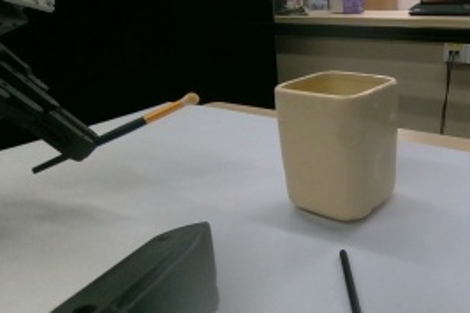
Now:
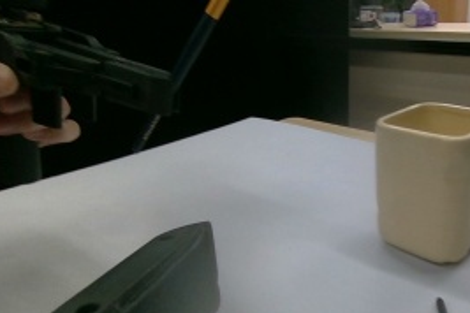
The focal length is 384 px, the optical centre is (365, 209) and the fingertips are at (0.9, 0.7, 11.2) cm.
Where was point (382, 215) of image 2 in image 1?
[289, 179]
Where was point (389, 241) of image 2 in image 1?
[299, 205]
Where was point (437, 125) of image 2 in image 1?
[334, 89]
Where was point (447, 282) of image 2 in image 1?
[352, 236]
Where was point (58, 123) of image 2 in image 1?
out of view
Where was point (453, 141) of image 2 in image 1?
[343, 100]
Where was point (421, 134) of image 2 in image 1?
[314, 95]
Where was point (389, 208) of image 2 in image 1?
[294, 171]
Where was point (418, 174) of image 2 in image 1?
[315, 135]
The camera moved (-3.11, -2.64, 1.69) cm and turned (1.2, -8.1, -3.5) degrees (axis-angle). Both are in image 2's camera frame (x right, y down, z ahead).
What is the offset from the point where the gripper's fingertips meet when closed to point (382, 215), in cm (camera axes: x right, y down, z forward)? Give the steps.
Match in image 1: (289, 179)
Lens distortion: small
Without the rotation = (289, 179) rotated by (-1.2, 8.1, 3.5) degrees = (346, 185)
Disparity in x = 346 - 382 = -36 px
Pixels from centre = 346 - 365 = -19 px
Depth = (focal length * move right - pixels from centre * move ahead) / disparity = (384 * (-3.11) - (-19) * 1.69) / (-36) = (-1194.24 - (-32.11)) / (-36) = -1162.13 / (-36) = 32.3 cm
Right of the camera = (x - centre x) * depth / focal length = (382 - 365) * 32.3 / 384 = 1.4 cm
Down from the camera = (y - centre y) * depth / focal length = (215 - 209) * 32.3 / 384 = 0.5 cm
Offset = (right, down, depth) - fingertips = (1.4, 0.5, 32.3) - (0.9, 0.7, 11.2) = (0.5, -0.2, 21.1) cm
Between the fingers? no
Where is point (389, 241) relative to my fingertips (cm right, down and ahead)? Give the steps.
Match in image 1: (299, 205)
Lens distortion: small
Without the rotation = (299, 205) rotated by (-1.2, 8.1, 3.5) degrees = (354, 211)
Disparity in x = 354 - 389 = -35 px
Pixels from centre = 354 - 365 = -11 px
Depth = (focal length * move right - pixels from centre * move ahead) / disparity = (384 * (-3.11) - (-11) * 1.69) / (-35) = (-1194.24 - (-18.59)) / (-35) = -1175.65 / (-35) = 33.6 cm
Right of the camera = (x - centre x) * depth / focal length = (389 - 365) * 33.6 / 384 = 2.1 cm
Down from the camera = (y - centre y) * depth / focal length = (241 - 209) * 33.6 / 384 = 2.8 cm
Offset = (right, down, depth) - fingertips = (2.1, 2.8, 33.6) - (0.9, 0.7, 11.2) = (1.2, 2.1, 22.4) cm
Between the fingers? no
